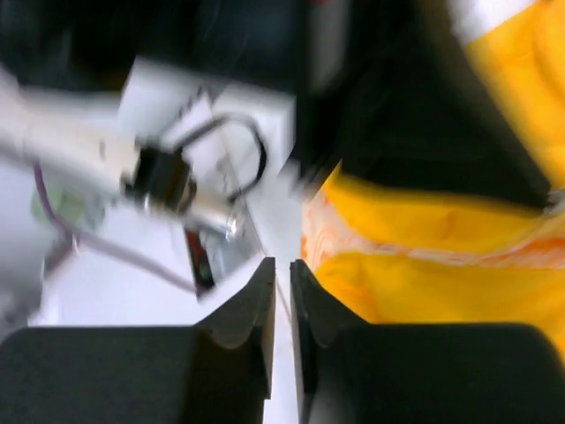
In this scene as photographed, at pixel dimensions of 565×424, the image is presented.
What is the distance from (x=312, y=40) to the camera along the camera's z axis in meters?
0.11

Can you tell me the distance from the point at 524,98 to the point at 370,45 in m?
0.29

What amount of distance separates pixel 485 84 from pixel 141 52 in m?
0.15

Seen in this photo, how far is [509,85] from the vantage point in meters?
0.34

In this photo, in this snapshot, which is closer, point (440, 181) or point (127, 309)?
point (440, 181)

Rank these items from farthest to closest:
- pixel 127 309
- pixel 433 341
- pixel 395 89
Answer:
pixel 127 309, pixel 395 89, pixel 433 341

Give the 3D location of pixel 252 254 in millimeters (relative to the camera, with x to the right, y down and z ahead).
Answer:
(-48, 51, 460)

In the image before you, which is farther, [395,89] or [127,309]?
[127,309]

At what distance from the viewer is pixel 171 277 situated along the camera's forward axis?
1.791 feet

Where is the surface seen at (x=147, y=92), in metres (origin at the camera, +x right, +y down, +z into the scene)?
(-0.290, -0.255, 0.708)

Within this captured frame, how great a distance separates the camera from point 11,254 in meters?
0.91

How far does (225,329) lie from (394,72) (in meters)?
0.11

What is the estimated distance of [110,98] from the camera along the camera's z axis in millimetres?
182

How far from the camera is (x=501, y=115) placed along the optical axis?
12.5 cm

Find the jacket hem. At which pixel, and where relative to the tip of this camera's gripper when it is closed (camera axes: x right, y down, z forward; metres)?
(442, 283), offset (0.130, 0.033, 0.136)

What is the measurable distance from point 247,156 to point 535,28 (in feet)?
1.27

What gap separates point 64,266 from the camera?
0.80m

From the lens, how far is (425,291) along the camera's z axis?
0.29 m
